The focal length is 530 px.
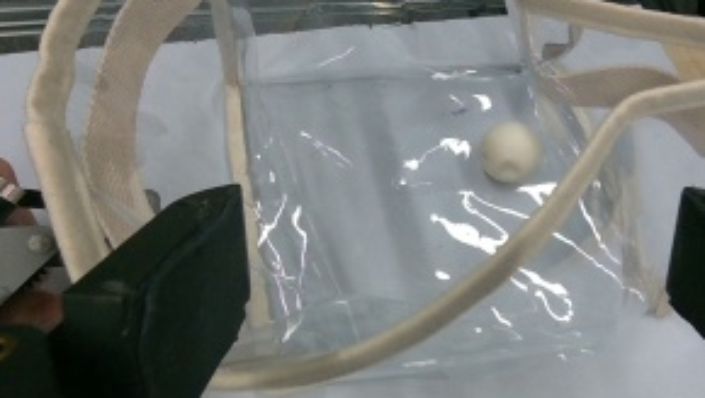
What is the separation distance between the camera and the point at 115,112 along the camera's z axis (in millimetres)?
200

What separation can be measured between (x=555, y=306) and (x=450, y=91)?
6.63 inches

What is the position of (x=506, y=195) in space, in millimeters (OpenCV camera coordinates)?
(104, -2, 346)

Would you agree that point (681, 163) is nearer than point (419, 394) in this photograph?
No

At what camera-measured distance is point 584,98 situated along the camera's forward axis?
0.229m

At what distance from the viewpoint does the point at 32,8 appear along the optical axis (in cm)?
119.8

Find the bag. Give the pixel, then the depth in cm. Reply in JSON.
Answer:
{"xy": [387, 243], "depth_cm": 32.8}

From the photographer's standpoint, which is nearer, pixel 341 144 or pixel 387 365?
pixel 387 365

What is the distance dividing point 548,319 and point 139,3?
0.875 feet

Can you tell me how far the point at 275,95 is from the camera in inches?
14.63

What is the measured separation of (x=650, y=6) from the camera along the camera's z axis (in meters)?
1.304

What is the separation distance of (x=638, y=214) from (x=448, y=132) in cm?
14.2

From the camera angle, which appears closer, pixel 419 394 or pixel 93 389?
pixel 93 389

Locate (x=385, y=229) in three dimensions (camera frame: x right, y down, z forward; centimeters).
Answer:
(2.1, 1.9, 33.2)

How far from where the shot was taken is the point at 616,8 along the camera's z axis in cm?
17.4

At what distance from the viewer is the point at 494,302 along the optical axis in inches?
12.34

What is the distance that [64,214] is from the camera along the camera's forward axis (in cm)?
14.1

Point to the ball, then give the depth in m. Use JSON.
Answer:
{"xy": [509, 151], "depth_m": 0.359}

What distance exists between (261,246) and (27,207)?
0.423 ft
